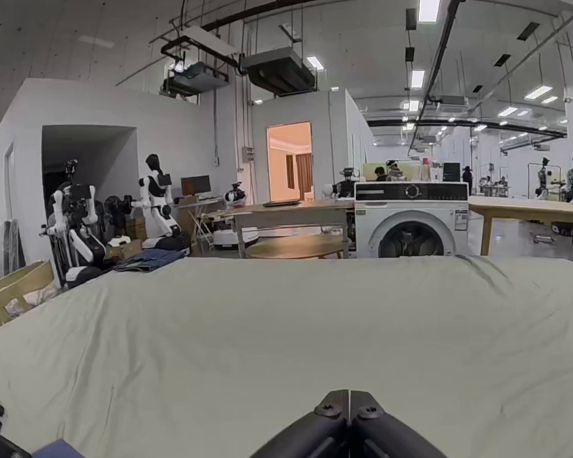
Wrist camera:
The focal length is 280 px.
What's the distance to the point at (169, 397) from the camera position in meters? Around 0.35 m
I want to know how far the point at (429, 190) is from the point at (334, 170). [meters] Around 5.23 m
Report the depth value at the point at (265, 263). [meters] Around 1.07 m
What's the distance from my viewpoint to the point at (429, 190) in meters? Around 1.24 m
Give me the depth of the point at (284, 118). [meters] Around 6.50 m
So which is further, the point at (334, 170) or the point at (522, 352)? The point at (334, 170)
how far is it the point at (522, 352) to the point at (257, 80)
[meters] Around 6.23 m
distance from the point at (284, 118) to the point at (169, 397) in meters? Around 6.81 m
